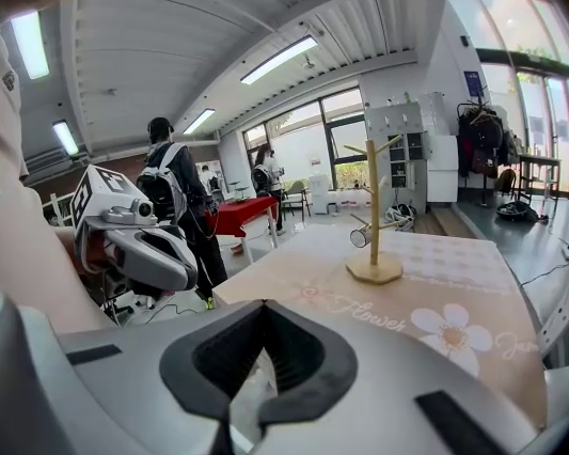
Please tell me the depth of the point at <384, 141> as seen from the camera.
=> 230.1 centimetres.
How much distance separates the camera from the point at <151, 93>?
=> 163.7 centimetres.
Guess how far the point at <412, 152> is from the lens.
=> 211.0 centimetres.
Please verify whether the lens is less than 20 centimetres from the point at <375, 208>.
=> No.
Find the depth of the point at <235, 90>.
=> 257.5 centimetres.
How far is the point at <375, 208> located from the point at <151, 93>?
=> 344.2 centimetres.
